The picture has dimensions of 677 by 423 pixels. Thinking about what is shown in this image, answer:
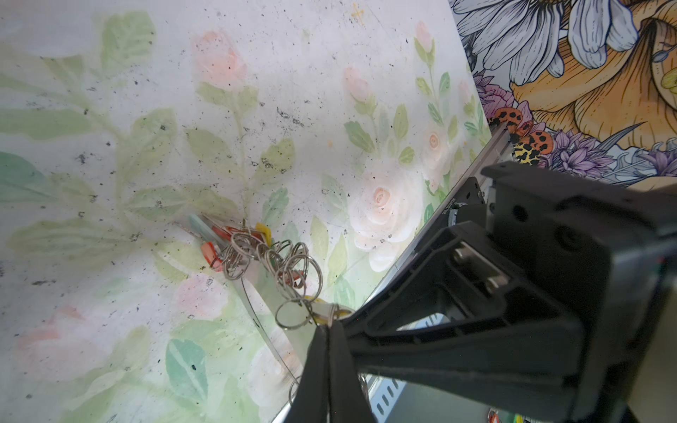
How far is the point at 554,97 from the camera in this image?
469 mm

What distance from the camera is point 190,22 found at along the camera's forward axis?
0.201m

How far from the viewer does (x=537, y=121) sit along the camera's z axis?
0.509 metres

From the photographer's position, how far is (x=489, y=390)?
84 millimetres

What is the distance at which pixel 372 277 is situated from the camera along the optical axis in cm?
29.5

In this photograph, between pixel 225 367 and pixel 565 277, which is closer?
pixel 565 277

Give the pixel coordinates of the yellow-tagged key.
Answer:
(344, 313)

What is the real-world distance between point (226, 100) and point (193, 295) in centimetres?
15.7

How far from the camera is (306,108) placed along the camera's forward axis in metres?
0.259

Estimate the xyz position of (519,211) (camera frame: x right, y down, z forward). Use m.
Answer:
(0.077, 0.003, 0.096)

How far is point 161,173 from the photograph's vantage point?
7.22 inches

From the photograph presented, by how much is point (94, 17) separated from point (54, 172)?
107 mm

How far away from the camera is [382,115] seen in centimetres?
32.3

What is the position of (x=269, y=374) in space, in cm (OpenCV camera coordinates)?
(-5.5, 14.8, 21.9)

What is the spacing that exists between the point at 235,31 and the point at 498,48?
0.534 metres

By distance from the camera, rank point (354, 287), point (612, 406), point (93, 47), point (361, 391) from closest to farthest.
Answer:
point (361, 391)
point (612, 406)
point (93, 47)
point (354, 287)

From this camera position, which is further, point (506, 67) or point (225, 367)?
point (506, 67)

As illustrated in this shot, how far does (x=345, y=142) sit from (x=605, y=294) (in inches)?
9.61
